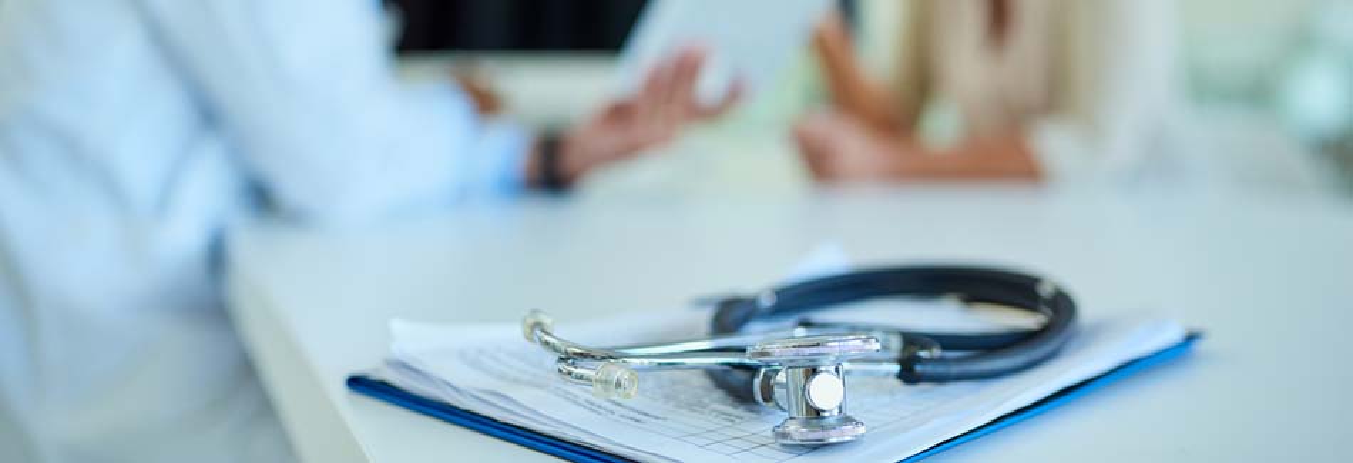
**What is the depth value of the stethoscope (feet)? Reply in plain English.**
3 feet.

**How much is the distance from the stethoscope at pixel (829, 348) to the spot at pixel (128, 326) (feet)? Reply in plain English.**
Somewhere around 2 feet.

**What is the depth value of the spot at pixel (24, 36) (feet)? Reply in plain English.**
It's roughly 4 feet from the lens.

**quick q: the spot at pixel (24, 372) under 8 feet from the cam? Answer yes or no.**
yes

**Estimate the camera's range to the spot at pixel (40, 218). Report lengths in feet. Reply in plain English.**
5 feet or so.

**Tell me the distance between the camera and the spot at pixel (128, 326). Report lengths in feet. Reply in plain English.**
4 feet from the camera.

